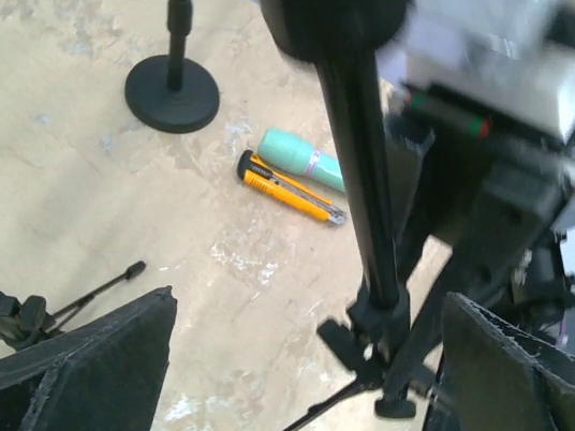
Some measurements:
Which one is closer up, pixel x=78, y=308 or pixel x=569, y=327?
Answer: pixel x=78, y=308
Say which is nearer to the lens: pixel x=529, y=139 or pixel x=309, y=374.
Answer: pixel x=529, y=139
Could you check which is nearer to the camera, pixel x=318, y=308 or pixel x=351, y=65?
Answer: pixel x=351, y=65
Give me the depth of pixel x=195, y=332. [cm] Roughly is fine. Leave out the unit.
Answer: 47
